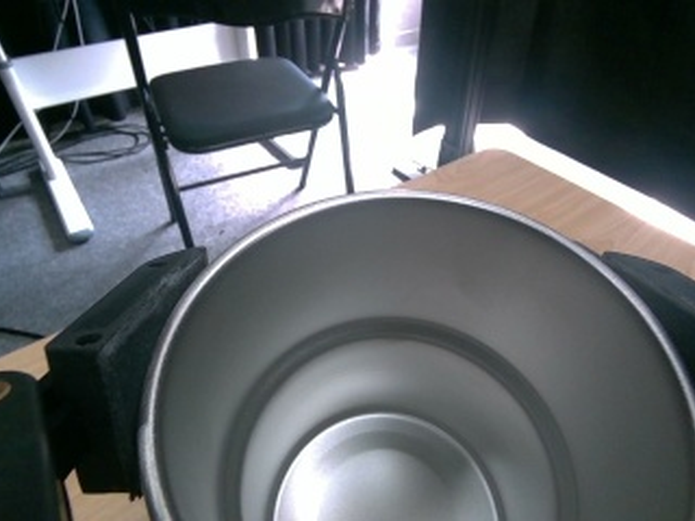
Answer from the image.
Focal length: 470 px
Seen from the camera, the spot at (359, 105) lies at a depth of 2059 mm.
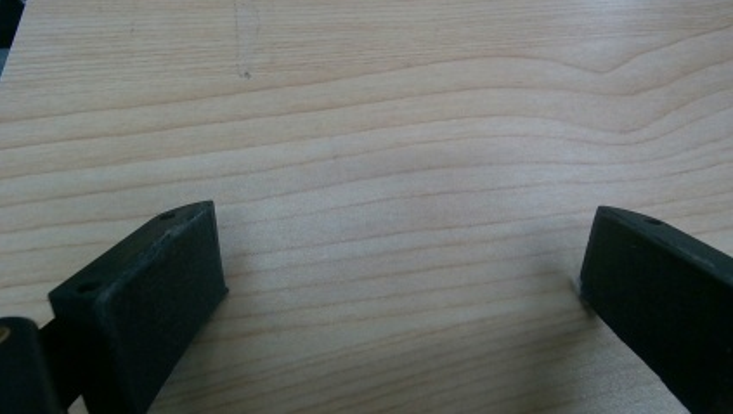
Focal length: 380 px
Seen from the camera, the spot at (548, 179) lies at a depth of 111 mm.
